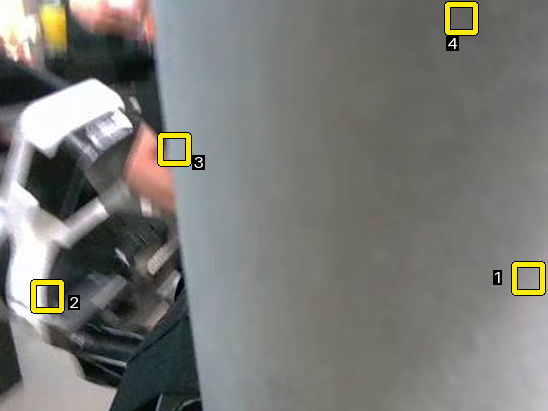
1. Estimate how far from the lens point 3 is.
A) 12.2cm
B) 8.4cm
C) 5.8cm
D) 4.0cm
C
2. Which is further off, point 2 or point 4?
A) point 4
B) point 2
B
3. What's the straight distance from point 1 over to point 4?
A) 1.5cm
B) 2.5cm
B
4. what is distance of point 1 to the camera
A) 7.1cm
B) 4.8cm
B
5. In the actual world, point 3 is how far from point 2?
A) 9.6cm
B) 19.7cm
B
